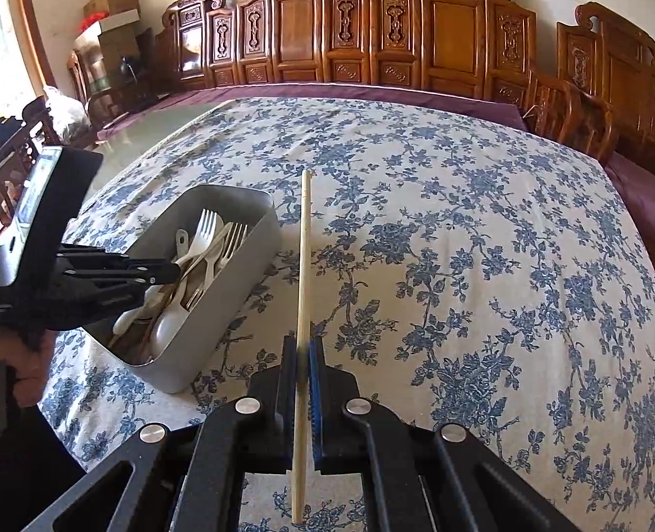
Would the point at column 97, row 306 be farther from the viewpoint than the point at column 192, row 395? Answer: No
quick check: the point at column 102, row 120 or the point at column 366, row 376 closer to cam? Answer: The point at column 366, row 376
Find the distance between the point at column 265, row 224 and the point at column 192, row 395. Use millimetres. Answer: 164 millimeters
Would you say the point at column 265, row 224 lies more than 200 millimeters from where the camera is? Answer: Yes
distance from camera to the point at column 513, row 192 (millimetres)? Answer: 370 millimeters
What's the length of the vector from the point at column 366, row 376 to the point at column 97, row 306 (millimetres)? Answer: 191 millimeters
the depth at the point at column 495, row 126 (millimetres)? Answer: 536 millimeters
